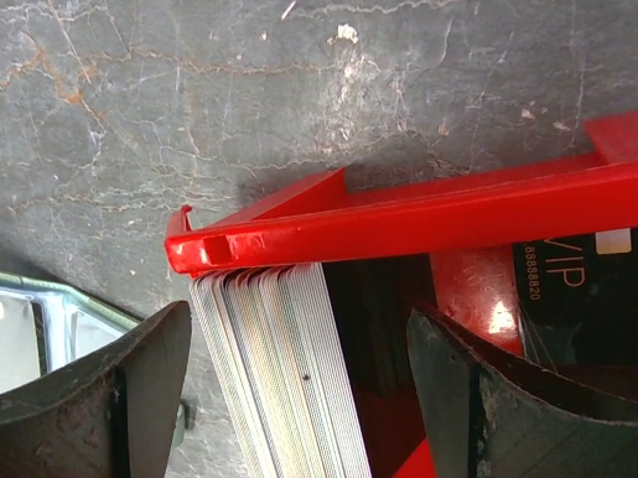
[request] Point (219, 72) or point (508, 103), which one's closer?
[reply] point (508, 103)
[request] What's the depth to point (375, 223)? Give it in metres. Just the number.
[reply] 0.096
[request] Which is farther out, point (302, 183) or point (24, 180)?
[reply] point (24, 180)
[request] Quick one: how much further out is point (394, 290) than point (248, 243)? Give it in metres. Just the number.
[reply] 0.053
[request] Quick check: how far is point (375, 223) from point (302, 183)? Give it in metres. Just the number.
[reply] 0.081
